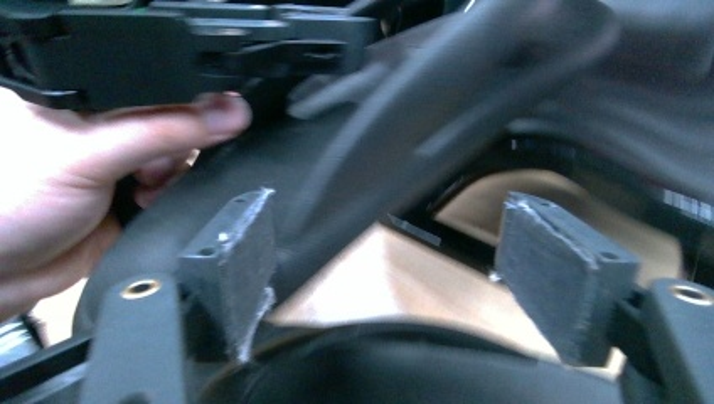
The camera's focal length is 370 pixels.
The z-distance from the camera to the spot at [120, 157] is 13.5 cm.
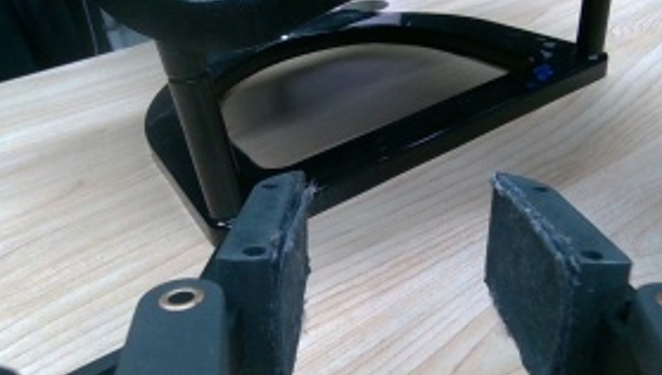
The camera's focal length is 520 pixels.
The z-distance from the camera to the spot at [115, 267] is 23.2 cm.
